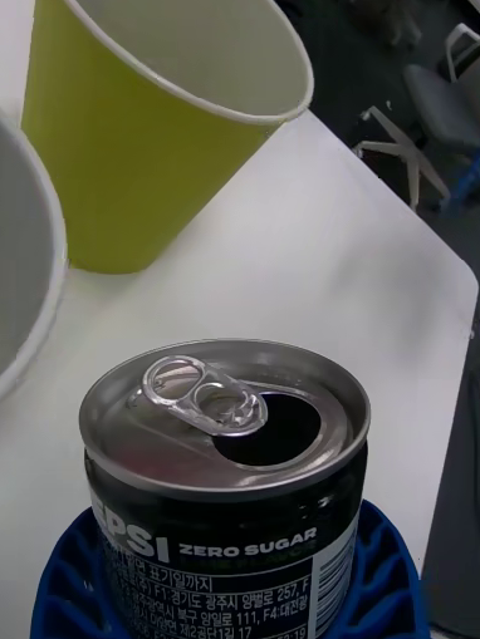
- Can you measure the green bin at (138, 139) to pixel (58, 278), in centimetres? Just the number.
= 16.4
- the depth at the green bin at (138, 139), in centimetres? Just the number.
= 32.3
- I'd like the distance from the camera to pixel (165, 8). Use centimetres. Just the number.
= 42.7
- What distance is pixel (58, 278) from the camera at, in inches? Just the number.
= 7.6
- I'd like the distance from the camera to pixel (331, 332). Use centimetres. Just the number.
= 61.2
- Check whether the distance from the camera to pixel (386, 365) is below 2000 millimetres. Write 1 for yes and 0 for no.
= 1
